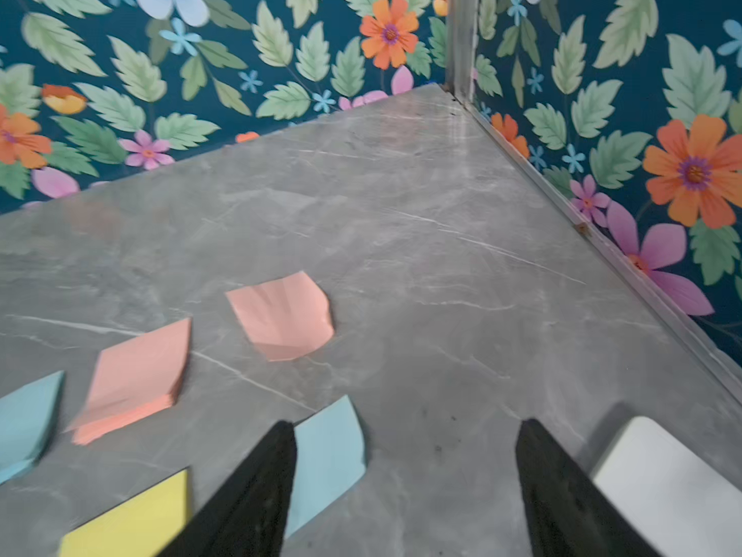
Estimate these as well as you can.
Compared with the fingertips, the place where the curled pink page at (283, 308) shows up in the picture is higher.
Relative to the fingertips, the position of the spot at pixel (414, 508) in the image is lower.
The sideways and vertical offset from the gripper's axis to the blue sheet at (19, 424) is 29.7 centimeters to the left and 15.0 centimeters down.
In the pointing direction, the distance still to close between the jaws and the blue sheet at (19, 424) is 11.6 centimeters.
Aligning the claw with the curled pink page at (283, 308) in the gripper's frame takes 10.3 centimeters to the left and 9.8 centimeters down.
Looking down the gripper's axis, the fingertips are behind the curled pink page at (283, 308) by 18.9 centimeters.
